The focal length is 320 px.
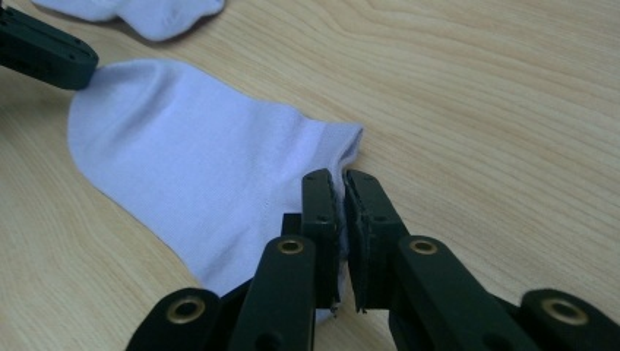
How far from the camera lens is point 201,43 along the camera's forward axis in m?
0.197

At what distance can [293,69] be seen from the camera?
17.6 centimetres

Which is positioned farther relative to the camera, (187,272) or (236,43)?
(236,43)

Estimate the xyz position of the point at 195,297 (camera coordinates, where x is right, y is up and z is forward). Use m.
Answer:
(-0.021, -0.023, 0.058)

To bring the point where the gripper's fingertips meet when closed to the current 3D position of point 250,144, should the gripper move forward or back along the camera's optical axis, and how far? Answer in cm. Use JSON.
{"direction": "forward", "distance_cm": 3.4}

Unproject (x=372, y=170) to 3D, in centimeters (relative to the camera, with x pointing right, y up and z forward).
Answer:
(2.8, 0.2, 14.2)

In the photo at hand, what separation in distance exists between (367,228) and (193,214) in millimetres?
82

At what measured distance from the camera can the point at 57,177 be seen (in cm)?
16.3

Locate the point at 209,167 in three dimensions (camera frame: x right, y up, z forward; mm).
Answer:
(-46, 4, 145)

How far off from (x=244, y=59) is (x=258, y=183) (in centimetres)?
9.2

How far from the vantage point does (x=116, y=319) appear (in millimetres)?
126

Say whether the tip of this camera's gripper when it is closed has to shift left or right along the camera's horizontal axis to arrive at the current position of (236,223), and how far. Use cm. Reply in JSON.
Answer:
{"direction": "left", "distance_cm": 3.6}

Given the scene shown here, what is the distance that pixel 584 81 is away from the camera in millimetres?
150

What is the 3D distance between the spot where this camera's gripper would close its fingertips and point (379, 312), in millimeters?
46

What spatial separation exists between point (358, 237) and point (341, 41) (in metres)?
0.138

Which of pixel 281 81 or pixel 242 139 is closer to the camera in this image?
pixel 242 139

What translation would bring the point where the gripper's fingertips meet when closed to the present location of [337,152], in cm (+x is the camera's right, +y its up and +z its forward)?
(0.2, 1.5, 1.1)

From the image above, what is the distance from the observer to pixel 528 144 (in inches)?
5.45

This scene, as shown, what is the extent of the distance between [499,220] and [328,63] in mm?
114

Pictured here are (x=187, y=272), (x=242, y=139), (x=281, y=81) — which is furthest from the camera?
(x=281, y=81)

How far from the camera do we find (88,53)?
0.562 ft

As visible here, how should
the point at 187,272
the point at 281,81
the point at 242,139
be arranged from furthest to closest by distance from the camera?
the point at 281,81, the point at 242,139, the point at 187,272

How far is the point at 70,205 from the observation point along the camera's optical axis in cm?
15.4

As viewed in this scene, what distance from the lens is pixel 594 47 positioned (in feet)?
0.517

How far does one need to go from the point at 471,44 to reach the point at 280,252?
162 millimetres

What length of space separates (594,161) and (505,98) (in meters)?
0.044
